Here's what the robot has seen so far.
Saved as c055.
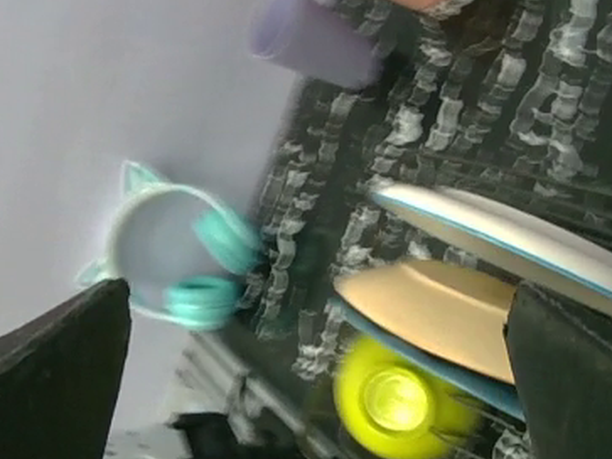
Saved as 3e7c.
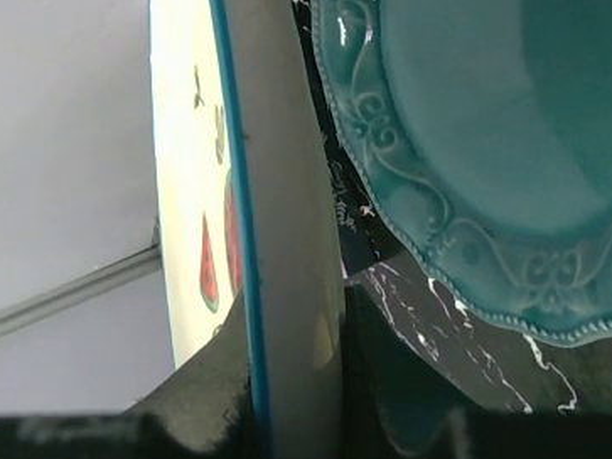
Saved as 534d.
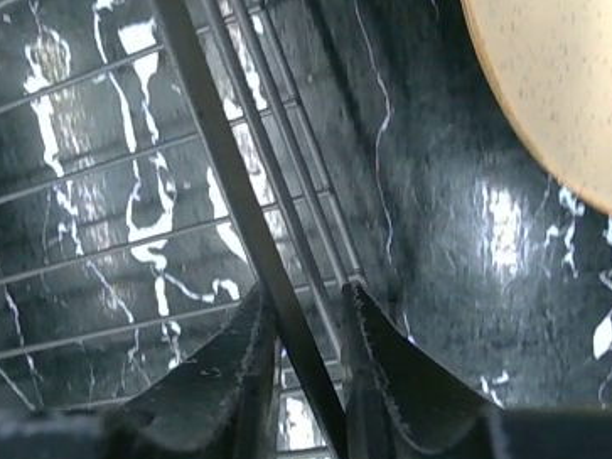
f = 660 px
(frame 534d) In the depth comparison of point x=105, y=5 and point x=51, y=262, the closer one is point x=105, y=5.
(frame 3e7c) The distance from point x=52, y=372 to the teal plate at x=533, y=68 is 89 centimetres.
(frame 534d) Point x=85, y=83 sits 24 centimetres from the camera.
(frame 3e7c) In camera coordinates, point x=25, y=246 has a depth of 78 centimetres.
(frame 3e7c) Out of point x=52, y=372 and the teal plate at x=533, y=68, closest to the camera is the teal plate at x=533, y=68.
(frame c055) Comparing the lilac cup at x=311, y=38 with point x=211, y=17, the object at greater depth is point x=211, y=17.
